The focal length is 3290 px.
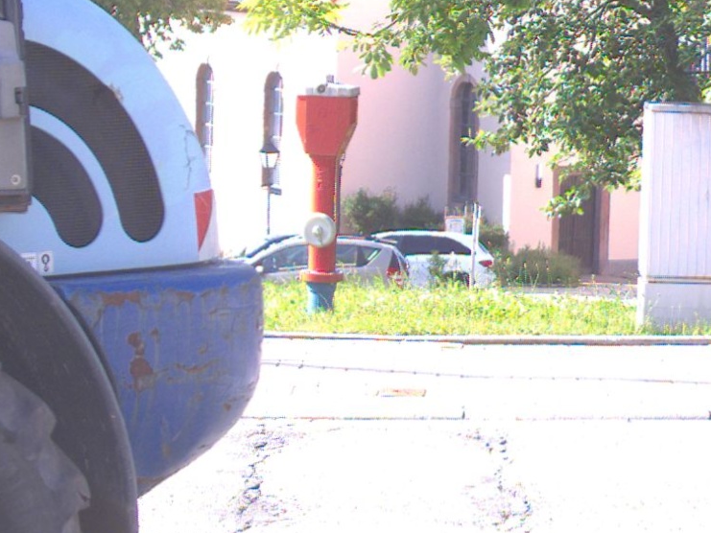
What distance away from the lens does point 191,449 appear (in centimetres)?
637

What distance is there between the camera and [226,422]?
256 inches

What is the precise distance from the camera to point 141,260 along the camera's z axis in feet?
21.3

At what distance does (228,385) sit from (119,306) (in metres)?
0.35

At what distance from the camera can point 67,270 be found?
6.20m

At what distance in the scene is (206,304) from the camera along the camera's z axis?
6.48 metres

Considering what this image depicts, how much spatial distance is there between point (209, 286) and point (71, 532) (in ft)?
2.06

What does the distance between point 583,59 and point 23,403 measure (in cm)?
2320

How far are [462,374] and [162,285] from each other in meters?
8.15

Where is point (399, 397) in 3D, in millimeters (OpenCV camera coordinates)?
(188, 550, 13966)

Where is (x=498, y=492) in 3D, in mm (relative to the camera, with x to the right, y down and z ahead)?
(498, 783, 11496)

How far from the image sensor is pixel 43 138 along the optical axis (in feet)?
20.3

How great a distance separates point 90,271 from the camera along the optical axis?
6.32 metres

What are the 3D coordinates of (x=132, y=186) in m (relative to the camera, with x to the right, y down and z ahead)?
(-0.43, -0.16, 6.47)

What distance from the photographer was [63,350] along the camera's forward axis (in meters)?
6.49

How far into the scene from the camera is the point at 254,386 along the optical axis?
654 centimetres

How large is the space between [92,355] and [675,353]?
9.18m
